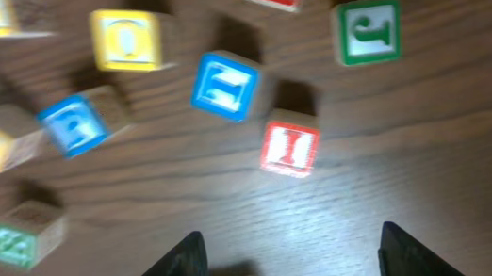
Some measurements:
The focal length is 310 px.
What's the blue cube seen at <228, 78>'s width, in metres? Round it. around 0.03m
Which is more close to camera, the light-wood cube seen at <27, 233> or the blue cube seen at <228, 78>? the blue cube
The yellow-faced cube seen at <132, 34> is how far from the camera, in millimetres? around 157mm
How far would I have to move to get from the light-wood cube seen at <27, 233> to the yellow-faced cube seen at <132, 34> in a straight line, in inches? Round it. around 6in
